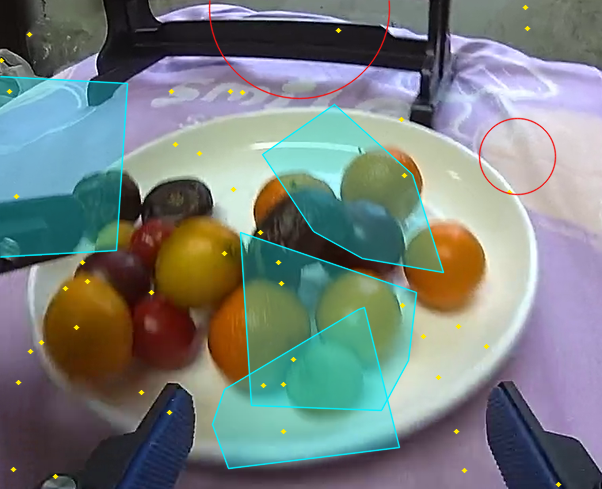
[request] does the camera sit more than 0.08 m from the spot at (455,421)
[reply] Yes.
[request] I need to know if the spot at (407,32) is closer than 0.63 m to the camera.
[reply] Yes.
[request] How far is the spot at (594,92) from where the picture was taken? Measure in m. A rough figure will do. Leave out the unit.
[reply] 0.39
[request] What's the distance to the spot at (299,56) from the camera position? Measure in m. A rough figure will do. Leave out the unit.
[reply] 0.44
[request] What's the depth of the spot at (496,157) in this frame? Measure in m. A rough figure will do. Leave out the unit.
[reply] 0.33
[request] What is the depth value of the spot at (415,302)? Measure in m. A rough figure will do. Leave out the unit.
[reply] 0.23
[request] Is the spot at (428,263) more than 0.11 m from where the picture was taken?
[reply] Yes.
